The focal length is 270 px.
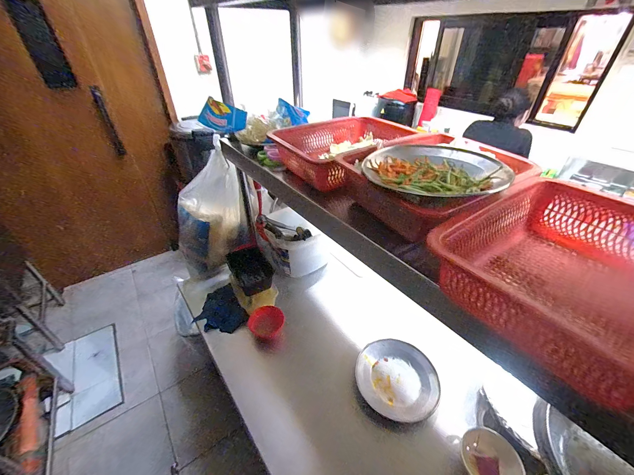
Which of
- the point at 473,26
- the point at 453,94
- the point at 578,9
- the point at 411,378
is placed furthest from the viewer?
the point at 453,94

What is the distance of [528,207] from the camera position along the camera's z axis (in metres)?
0.410

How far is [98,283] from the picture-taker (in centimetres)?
213.8

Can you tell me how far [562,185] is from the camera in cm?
40.0

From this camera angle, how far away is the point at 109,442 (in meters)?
1.277

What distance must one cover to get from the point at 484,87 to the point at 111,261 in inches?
126.95

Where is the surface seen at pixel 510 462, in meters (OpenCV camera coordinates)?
(0.378, 0.439, 0.530)

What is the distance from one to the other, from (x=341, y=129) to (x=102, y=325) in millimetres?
2057

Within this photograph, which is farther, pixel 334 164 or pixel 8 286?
pixel 8 286

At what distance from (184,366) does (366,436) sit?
1280 mm

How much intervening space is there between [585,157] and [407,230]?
191.2 cm

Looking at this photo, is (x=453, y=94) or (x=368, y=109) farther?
(x=368, y=109)

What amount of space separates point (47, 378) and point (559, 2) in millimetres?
3288

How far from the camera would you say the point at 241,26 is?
26.82 inches

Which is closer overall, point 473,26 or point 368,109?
point 473,26

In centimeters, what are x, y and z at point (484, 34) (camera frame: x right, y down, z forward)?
(118.9, -143.9, 192.9)

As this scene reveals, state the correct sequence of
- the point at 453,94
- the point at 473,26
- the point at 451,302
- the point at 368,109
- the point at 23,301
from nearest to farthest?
the point at 451,302 → the point at 23,301 → the point at 473,26 → the point at 453,94 → the point at 368,109

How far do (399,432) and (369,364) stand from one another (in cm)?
15.3

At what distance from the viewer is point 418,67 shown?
7.476ft

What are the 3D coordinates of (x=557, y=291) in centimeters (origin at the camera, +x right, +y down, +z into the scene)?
(29.6, 6.7, 33.5)

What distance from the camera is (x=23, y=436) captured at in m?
1.040

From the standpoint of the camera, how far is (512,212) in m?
0.397

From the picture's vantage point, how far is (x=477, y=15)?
1893 mm
